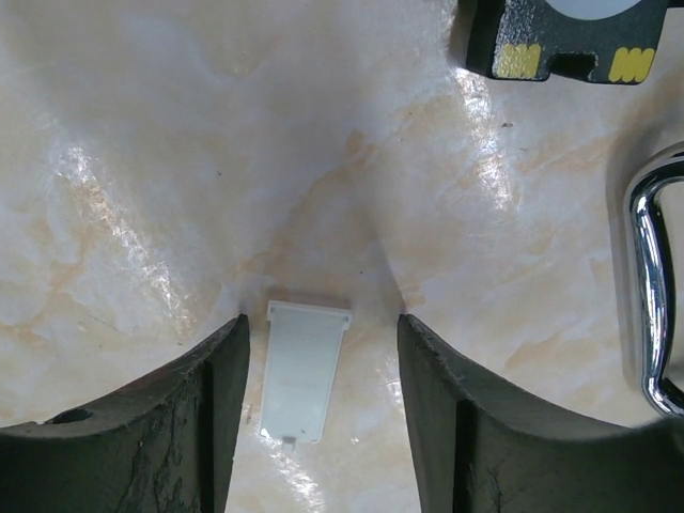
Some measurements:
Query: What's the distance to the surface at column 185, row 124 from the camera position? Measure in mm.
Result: 120 mm
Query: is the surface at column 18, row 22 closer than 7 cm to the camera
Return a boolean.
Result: false
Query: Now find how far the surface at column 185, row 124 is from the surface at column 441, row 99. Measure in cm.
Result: 6.7 cm
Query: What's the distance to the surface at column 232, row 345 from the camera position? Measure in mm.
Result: 121 mm
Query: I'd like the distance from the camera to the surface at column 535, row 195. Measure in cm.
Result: 13.3 cm
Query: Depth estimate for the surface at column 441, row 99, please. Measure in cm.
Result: 12.0 cm
